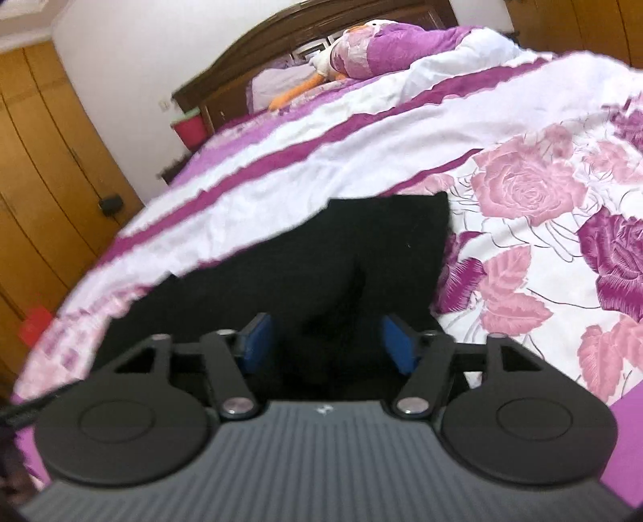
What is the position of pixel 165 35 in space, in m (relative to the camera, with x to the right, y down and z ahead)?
(-1.217, -1.613, 1.593)

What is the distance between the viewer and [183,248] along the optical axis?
1.481 feet

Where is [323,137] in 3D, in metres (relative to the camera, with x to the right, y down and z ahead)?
(-0.005, -0.214, 0.556)

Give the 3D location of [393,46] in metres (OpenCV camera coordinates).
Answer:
(0.222, -0.660, 0.803)

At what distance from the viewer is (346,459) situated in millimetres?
42

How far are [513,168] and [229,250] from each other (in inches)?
13.43

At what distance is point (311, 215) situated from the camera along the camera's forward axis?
336mm

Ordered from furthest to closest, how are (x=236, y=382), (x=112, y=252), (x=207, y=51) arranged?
(x=207, y=51) > (x=112, y=252) > (x=236, y=382)

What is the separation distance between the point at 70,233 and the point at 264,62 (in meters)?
1.88

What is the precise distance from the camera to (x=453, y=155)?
297mm

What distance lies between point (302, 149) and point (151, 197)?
247.6 centimetres

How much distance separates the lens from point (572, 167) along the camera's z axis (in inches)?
8.22

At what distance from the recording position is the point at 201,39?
164.6 centimetres

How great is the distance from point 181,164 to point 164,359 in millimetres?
2092

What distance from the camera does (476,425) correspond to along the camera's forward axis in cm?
4.6

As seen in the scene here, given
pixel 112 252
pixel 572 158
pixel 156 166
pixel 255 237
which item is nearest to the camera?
pixel 572 158

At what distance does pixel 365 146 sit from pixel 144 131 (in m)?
2.46

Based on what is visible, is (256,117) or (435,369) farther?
(256,117)

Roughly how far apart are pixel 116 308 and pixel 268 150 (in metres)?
0.49

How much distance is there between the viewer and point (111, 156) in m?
2.15

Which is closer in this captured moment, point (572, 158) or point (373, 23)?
point (572, 158)

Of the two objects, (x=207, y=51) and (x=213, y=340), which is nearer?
(x=213, y=340)

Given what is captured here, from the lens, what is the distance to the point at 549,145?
0.23 metres
